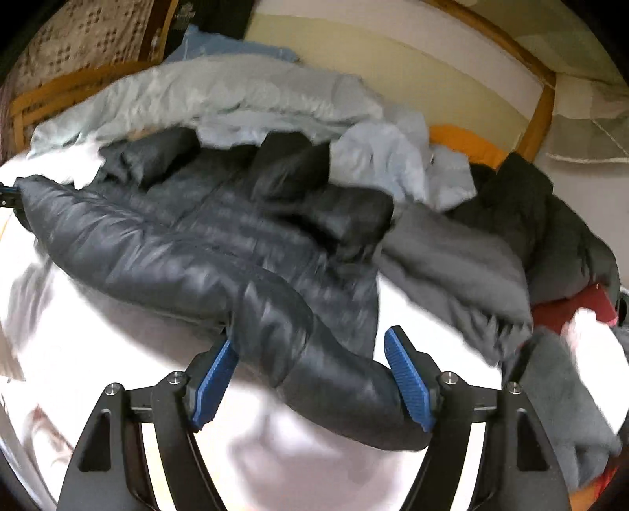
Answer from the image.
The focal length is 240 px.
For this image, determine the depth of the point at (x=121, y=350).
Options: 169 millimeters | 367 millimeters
169 millimeters
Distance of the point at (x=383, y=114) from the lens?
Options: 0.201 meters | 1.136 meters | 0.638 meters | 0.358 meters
0.638 meters
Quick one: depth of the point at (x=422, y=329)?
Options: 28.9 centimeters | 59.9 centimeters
28.9 centimeters
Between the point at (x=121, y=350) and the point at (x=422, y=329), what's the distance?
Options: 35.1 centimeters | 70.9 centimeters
35.1 centimeters
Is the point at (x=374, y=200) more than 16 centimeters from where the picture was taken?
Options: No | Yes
Yes
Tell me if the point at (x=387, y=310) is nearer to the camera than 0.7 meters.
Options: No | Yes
Yes
